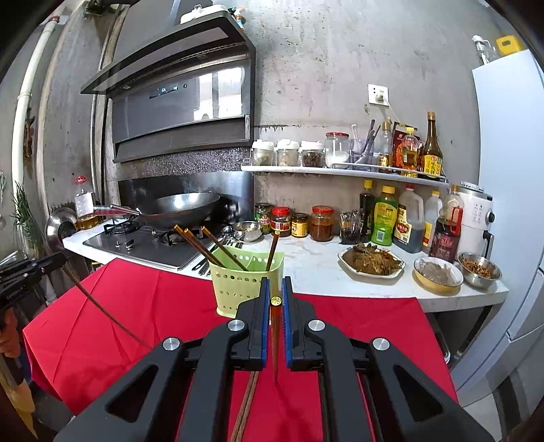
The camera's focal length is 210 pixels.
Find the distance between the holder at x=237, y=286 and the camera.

388 mm.

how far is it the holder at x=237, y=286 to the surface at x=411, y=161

724 mm.

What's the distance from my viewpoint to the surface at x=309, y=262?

667 mm.

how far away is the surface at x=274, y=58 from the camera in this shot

673 mm.

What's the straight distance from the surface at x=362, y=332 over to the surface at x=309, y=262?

322 mm.

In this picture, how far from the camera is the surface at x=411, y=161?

626 mm.

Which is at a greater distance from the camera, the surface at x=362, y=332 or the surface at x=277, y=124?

The surface at x=277, y=124.

